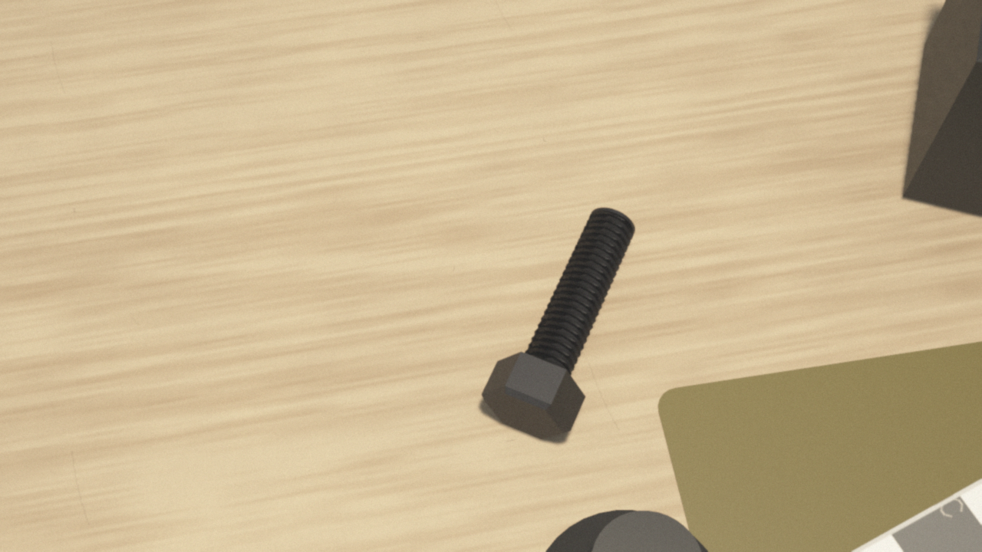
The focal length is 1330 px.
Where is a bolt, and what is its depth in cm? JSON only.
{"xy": [561, 335], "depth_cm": 49.7}
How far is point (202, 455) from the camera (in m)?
0.496
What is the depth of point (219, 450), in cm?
49.7
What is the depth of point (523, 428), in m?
0.499
